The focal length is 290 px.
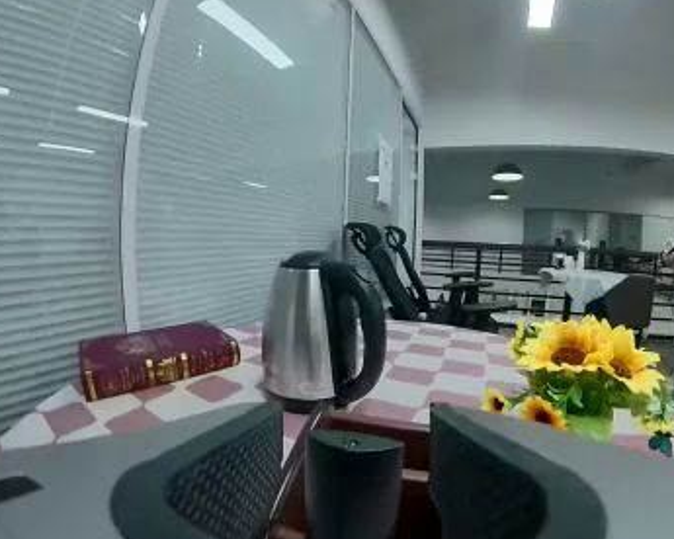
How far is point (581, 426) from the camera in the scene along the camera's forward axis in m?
0.19

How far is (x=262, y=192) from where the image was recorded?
37.62 inches

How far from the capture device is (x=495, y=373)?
496 mm

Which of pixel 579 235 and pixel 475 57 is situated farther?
pixel 579 235

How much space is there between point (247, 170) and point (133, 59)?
444 millimetres

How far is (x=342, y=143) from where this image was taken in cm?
146.3

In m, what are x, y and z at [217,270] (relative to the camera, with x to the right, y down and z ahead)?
(-0.337, 0.004, 0.810)

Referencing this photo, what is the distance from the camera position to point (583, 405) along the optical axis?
19.5cm

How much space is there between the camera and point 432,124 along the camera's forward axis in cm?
320.3

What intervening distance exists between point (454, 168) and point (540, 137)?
67.42 inches

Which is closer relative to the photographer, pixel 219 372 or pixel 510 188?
pixel 219 372

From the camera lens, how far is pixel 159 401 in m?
0.40

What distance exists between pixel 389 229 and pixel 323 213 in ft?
2.86

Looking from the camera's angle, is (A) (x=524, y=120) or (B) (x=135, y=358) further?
(A) (x=524, y=120)

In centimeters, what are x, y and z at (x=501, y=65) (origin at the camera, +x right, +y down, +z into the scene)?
(187.3, -235.3, 272.4)

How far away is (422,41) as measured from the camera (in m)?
2.85

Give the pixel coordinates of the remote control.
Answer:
[352, 528]

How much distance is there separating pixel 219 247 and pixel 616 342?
0.86m
